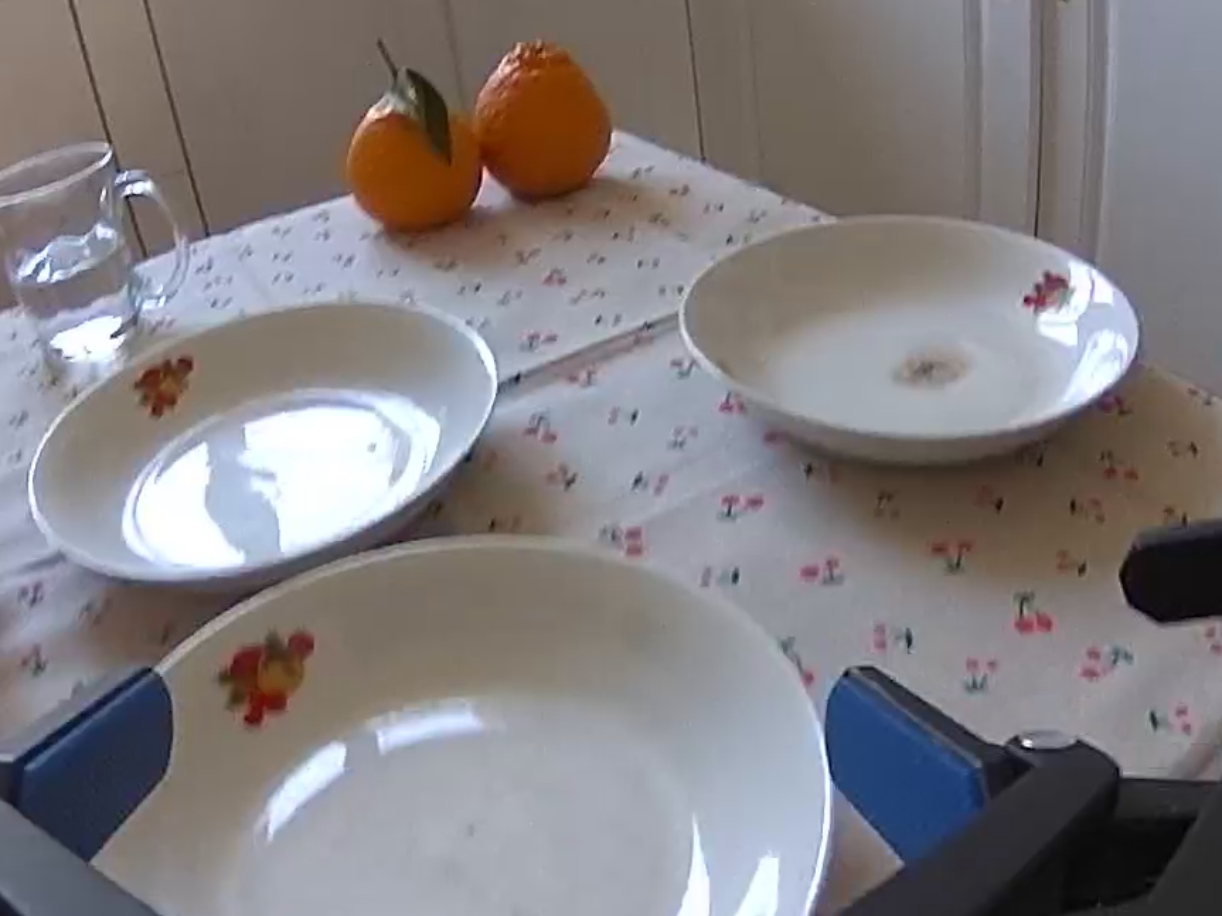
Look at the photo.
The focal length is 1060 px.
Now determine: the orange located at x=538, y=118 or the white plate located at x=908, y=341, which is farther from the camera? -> The orange.
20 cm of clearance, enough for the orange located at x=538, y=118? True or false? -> True.
